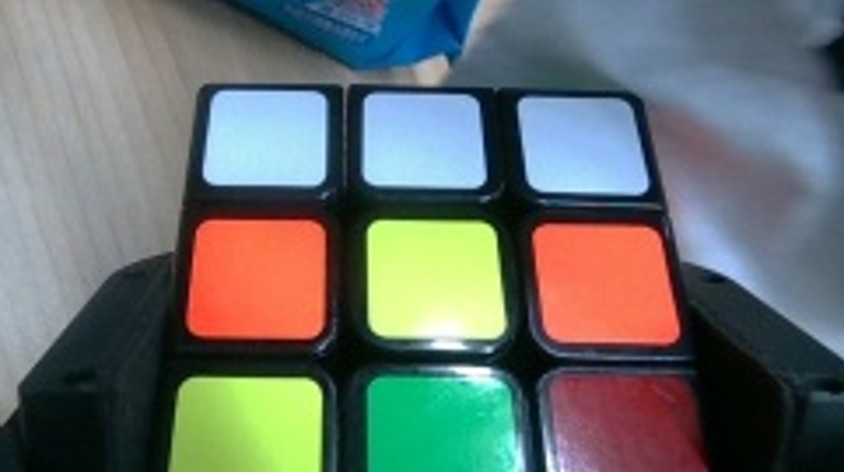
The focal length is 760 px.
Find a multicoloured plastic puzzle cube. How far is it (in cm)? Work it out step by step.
Location: (432, 445)
Opposite edges: (169, 346), (688, 346)
Apparent span = 688 - 169 = 519 px
Physical span ≈ 4.8 cm
Distance from the camera = focal length × physical span / apparent span = 760 × 4.8 / 519 = 7.0 cm
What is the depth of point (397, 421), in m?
0.066
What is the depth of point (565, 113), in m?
0.083
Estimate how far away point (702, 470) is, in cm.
6.5
